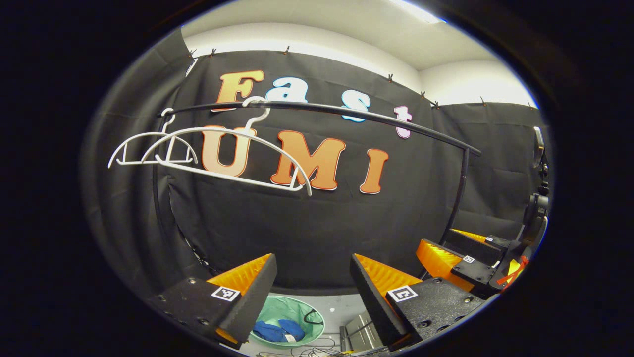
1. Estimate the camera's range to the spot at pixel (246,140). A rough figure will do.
Depth: 68 centimetres.
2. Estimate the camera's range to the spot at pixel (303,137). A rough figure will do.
Depth: 73 centimetres.
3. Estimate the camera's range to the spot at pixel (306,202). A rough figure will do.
Depth: 81 centimetres.
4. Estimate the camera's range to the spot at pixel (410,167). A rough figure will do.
Depth: 88 centimetres.
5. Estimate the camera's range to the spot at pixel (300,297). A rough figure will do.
Depth: 88 centimetres.
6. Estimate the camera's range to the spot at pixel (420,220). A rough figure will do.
Depth: 88 centimetres.
